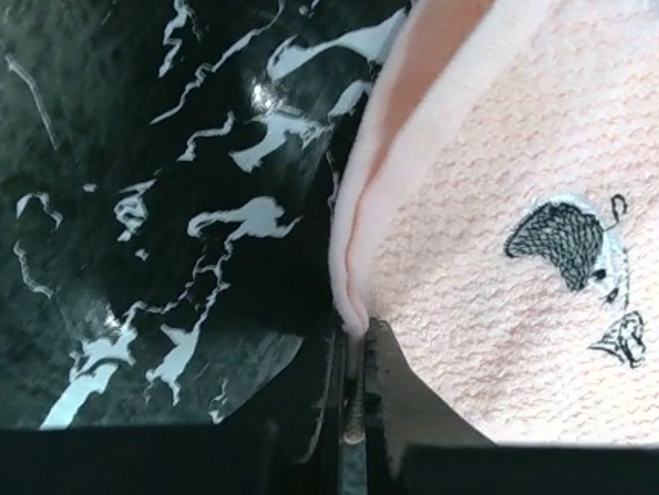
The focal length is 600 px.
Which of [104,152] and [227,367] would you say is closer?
[104,152]

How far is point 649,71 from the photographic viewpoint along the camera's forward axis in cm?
14.0

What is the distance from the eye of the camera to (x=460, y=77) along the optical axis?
0.129 meters

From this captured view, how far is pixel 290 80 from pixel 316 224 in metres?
0.033

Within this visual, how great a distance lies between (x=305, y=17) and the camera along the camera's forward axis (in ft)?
0.388

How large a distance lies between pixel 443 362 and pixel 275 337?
46 mm

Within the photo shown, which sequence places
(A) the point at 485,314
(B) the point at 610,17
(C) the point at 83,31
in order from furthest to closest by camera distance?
(A) the point at 485,314
(B) the point at 610,17
(C) the point at 83,31

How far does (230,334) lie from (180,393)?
20 mm

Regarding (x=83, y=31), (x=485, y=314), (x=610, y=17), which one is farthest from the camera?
(x=485, y=314)

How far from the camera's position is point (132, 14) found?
0.110 m

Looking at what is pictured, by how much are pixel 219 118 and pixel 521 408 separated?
12.0 centimetres

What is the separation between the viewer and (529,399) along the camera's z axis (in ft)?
0.570

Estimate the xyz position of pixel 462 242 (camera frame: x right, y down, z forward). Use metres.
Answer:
(0.033, -0.001, 0.148)

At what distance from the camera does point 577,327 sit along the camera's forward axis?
16.8cm

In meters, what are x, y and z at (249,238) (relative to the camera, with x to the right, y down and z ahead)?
(-0.018, -0.002, 0.135)

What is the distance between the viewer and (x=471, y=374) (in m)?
0.163

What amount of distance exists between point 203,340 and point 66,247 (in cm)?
3.7

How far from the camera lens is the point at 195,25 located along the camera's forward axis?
113 millimetres

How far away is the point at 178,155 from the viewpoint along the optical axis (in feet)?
0.403

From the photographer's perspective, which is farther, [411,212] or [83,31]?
[411,212]

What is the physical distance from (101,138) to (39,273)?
0.032m

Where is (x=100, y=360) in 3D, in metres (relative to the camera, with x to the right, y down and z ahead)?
(-0.052, 0.026, 0.138)

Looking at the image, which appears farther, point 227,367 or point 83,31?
point 227,367
